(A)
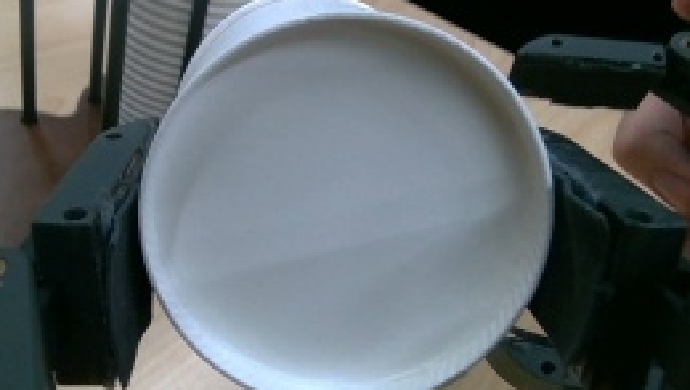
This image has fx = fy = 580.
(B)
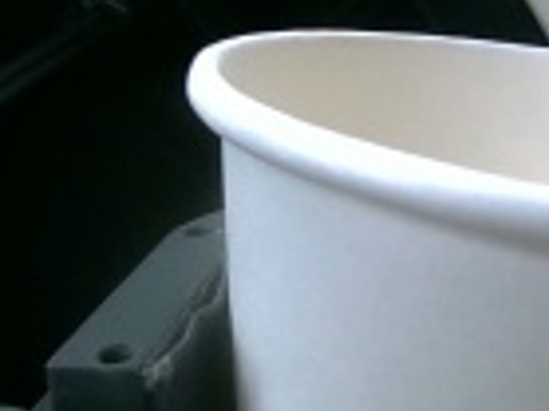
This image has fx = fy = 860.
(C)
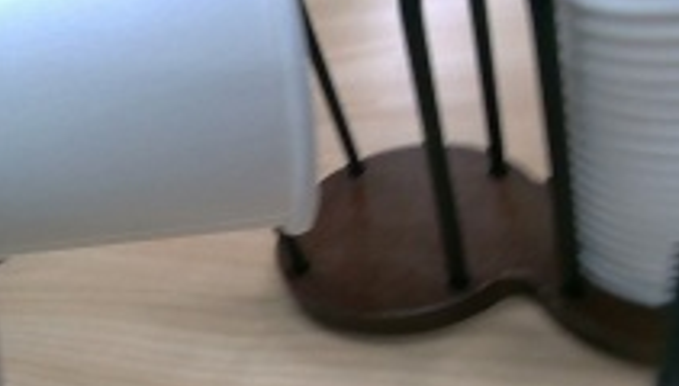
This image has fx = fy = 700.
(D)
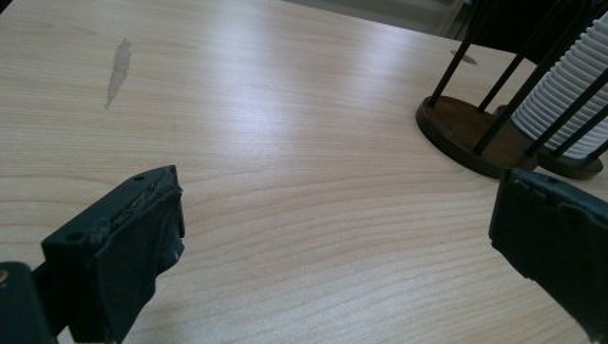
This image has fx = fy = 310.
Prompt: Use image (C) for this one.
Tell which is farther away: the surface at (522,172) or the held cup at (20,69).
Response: surface at (522,172)

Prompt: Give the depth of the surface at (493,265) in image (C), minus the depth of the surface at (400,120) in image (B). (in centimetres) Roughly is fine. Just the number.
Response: 14

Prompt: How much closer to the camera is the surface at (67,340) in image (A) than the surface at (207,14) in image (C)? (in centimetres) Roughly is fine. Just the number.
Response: 3

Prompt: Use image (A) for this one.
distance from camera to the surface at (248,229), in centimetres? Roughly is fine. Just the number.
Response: 8

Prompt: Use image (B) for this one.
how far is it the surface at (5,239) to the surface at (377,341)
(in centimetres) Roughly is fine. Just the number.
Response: 141

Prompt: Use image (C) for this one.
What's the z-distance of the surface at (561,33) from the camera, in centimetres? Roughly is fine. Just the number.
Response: 19

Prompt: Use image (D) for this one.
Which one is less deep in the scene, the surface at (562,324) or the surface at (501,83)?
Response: surface at (562,324)

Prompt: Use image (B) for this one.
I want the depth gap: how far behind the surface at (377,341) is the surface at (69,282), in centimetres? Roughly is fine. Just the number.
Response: 138

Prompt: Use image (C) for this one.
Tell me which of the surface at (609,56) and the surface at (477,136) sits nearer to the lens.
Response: surface at (609,56)

